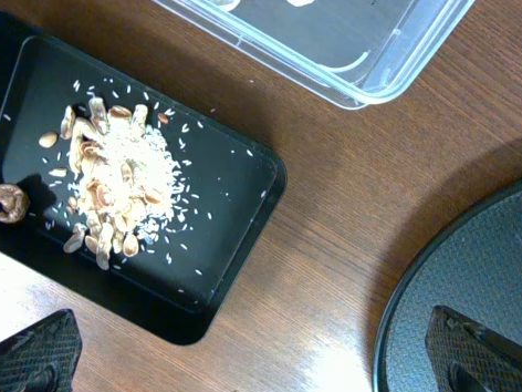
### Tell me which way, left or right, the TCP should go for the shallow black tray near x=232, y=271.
left

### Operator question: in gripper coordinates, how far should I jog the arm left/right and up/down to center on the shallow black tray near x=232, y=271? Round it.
2 centimetres to the left, 13 centimetres down

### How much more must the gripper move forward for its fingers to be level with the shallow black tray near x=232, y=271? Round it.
19 centimetres

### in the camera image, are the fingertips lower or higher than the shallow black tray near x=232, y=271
lower

